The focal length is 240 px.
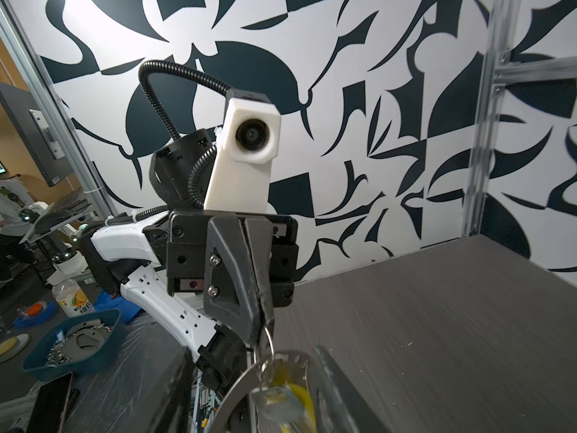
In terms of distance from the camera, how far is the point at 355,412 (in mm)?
65

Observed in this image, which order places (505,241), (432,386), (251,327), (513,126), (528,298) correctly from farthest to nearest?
(505,241), (513,126), (528,298), (432,386), (251,327)

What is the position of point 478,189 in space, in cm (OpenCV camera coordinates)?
(53.9, -7.2, 79.6)

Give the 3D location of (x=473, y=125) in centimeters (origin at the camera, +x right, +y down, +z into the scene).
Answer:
(48.8, -22.8, 74.0)

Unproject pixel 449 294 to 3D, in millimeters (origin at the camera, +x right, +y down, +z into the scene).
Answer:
(373, 174, 635)

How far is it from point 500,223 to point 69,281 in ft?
4.175

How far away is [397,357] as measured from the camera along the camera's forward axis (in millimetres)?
523

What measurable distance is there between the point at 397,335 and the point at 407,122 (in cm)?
49.4

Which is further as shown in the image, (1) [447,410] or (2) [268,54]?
(2) [268,54]

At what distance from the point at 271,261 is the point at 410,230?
2.481ft

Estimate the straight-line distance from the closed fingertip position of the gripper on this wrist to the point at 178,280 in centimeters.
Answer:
11.2

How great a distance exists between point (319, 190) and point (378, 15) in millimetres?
391

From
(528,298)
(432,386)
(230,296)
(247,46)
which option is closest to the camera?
(230,296)

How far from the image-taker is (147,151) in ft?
1.854

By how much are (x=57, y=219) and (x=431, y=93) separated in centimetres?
102.4

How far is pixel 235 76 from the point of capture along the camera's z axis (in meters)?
0.552

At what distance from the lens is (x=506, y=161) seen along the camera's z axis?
724 millimetres

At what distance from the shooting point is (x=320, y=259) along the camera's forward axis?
0.813m

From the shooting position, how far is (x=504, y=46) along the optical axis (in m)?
0.642

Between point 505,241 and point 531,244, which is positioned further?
point 505,241

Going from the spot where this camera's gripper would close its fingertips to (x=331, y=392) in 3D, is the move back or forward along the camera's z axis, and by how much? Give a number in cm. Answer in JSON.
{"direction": "back", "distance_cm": 2.0}

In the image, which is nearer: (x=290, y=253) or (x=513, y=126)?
(x=290, y=253)

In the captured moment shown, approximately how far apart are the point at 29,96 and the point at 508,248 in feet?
4.144

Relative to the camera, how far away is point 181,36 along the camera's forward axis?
19.60 inches

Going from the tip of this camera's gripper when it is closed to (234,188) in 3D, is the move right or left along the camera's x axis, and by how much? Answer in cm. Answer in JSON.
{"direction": "left", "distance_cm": 2.5}

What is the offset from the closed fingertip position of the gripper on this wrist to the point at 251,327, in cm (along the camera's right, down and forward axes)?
(-0.2, -0.4, 1.5)

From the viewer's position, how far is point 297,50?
1.850 ft
